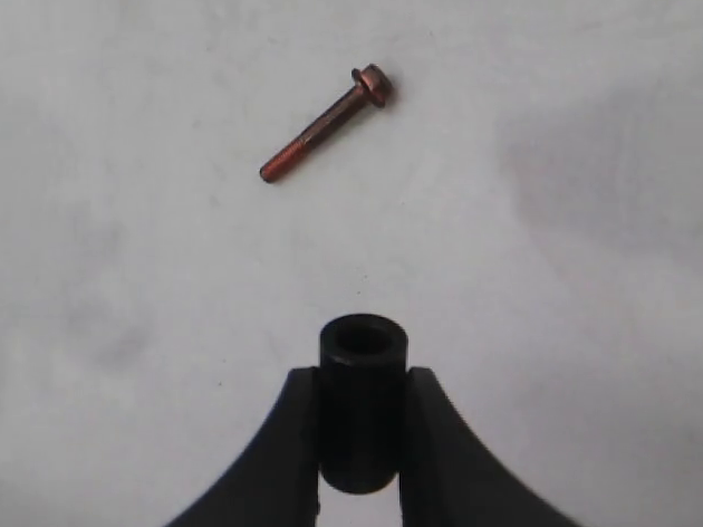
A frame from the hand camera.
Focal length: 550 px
The image puts the bolt @ <326, 123> at a depth of 22.5 cm.
The image puts the black sleeve @ <360, 421> at a depth of 10.5 cm.
The image puts point <606, 142> at a depth of 20.2 cm.
The image puts point <369, 105> at a depth of 22.8 cm.
